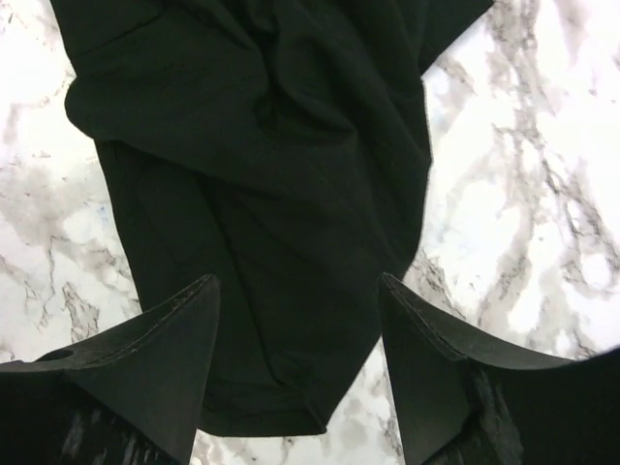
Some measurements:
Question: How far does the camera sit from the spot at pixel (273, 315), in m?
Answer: 0.251

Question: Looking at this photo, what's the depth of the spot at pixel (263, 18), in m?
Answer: 0.188

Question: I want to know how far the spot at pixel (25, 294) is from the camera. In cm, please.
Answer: 24.3

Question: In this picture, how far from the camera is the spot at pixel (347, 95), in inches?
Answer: 7.6

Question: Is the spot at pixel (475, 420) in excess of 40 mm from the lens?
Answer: yes

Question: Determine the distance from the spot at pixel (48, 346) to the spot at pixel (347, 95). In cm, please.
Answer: 24.9

